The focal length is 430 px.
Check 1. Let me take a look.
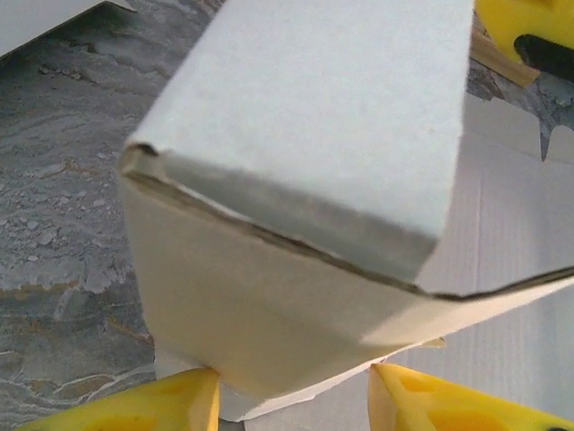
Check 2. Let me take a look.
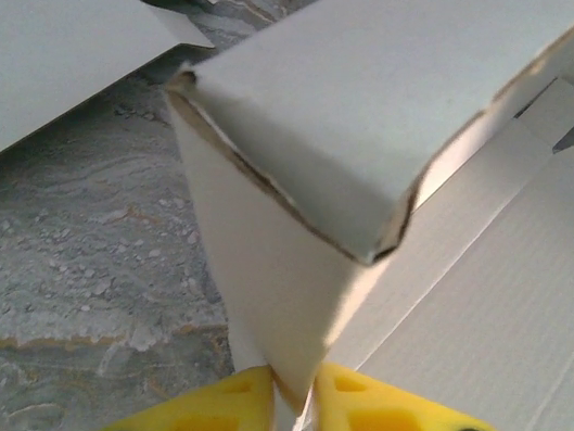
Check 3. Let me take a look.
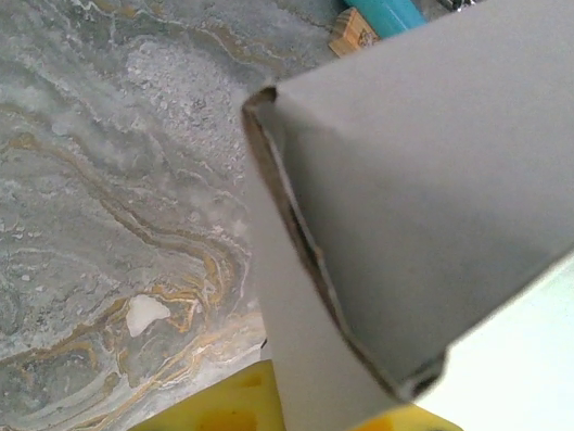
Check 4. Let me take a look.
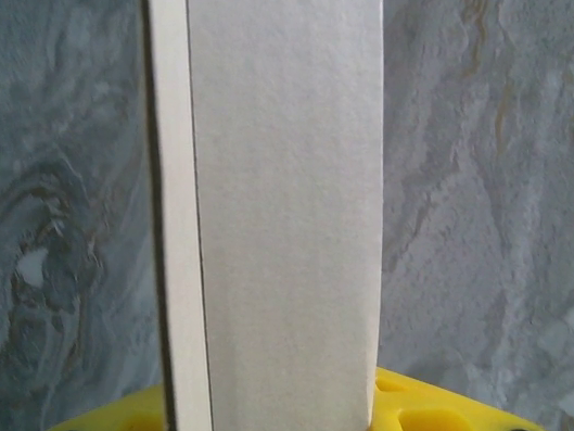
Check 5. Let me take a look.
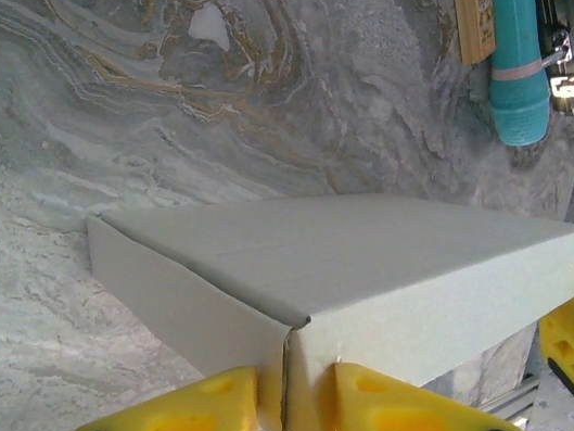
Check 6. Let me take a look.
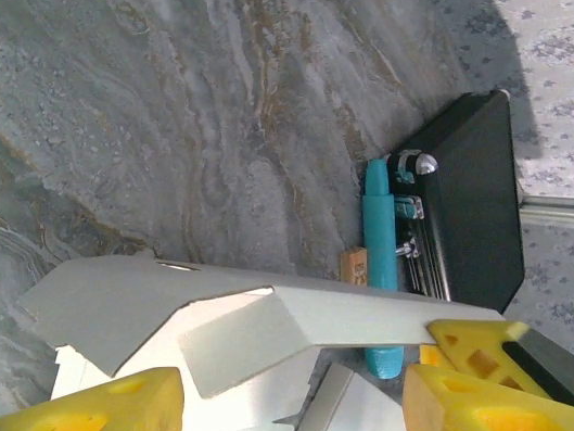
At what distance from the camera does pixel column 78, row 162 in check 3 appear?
Its depth is about 18.5 cm.
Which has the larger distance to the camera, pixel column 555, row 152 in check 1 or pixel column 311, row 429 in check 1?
Pixel column 555, row 152 in check 1, by depth.
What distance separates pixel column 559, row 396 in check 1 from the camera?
Roughly 18.8 cm.
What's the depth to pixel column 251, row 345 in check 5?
9.4 cm or so.
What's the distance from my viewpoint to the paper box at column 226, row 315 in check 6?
I'd say 13.8 cm.
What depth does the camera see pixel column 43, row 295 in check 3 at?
Approximately 17.4 cm.
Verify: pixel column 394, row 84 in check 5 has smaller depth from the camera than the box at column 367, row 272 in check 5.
No.
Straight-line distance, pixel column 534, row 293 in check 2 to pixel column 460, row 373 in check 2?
About 5.2 cm apart.
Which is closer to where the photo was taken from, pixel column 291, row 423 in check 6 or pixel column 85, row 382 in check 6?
Pixel column 85, row 382 in check 6 is nearer.
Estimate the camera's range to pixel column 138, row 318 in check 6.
13.1 cm from the camera.
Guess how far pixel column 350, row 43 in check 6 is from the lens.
41.7 cm, roughly.
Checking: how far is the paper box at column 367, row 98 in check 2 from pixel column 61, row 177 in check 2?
Straight line: 15.9 cm.
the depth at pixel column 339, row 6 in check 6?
Around 40.0 cm.
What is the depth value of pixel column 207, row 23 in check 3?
The depth is 23.1 cm.
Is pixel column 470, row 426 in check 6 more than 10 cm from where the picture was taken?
No.
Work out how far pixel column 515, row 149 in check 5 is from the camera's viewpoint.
The camera is 43.6 cm from pixel column 515, row 149 in check 5.
